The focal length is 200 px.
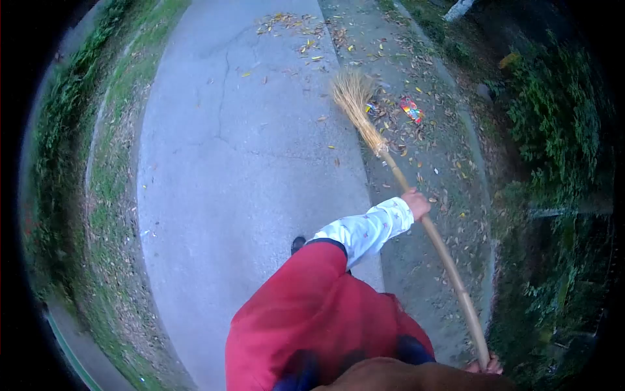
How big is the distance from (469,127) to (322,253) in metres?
2.042

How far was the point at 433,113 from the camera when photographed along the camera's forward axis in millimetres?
1515

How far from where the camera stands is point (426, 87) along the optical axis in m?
1.548

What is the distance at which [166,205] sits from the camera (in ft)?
4.003

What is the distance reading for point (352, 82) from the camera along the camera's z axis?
1148 millimetres

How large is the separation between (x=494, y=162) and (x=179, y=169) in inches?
115.88

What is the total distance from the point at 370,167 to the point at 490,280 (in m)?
1.620

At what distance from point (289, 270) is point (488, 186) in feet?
6.797

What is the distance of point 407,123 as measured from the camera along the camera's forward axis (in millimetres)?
1472

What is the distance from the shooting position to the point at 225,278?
4.125 ft

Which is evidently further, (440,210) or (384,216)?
(440,210)

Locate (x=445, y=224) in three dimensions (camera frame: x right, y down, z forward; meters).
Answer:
(0.966, 0.196, 1.377)

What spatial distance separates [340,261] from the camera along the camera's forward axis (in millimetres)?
311

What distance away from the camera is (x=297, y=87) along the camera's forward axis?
142.8cm

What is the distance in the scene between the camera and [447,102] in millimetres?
1536

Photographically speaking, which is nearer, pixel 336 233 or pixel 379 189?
pixel 336 233

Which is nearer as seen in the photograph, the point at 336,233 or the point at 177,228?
the point at 336,233

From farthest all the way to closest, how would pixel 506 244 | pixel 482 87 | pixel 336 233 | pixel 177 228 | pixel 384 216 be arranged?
pixel 482 87, pixel 506 244, pixel 177 228, pixel 384 216, pixel 336 233

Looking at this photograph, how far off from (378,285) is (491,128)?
2.009 metres

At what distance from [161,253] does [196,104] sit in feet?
4.302

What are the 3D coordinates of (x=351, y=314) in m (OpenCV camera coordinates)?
(0.034, 0.138, 0.211)

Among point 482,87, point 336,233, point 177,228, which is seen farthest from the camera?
point 482,87

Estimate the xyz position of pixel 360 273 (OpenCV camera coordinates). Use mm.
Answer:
(242, 481, 1231)
